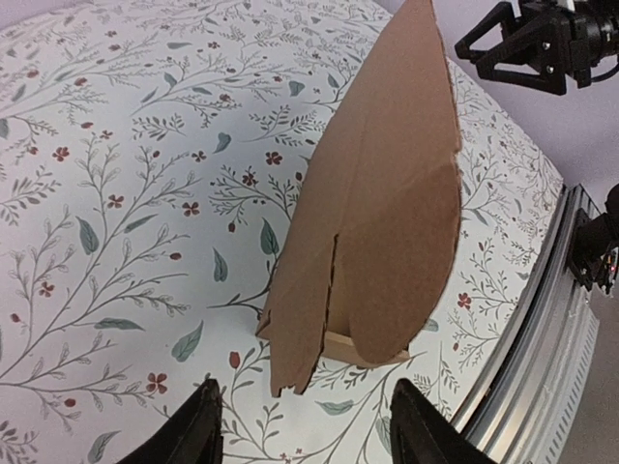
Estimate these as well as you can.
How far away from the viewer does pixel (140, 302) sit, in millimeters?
201

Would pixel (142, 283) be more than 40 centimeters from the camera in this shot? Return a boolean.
False

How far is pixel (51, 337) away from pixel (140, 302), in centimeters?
7.1

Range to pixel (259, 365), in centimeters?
20.7

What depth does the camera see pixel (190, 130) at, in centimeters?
28.5

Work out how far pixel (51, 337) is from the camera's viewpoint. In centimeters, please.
16.6

